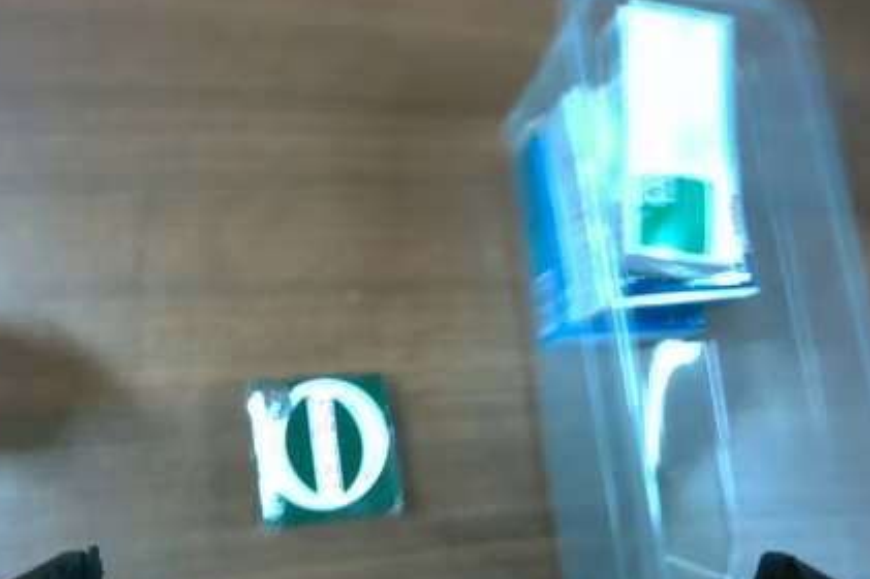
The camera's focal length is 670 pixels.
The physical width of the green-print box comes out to 6.3 cm.
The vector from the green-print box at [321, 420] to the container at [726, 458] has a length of 23.3 cm.
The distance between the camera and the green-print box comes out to 29.9 cm.
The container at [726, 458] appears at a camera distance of 38.0 cm.
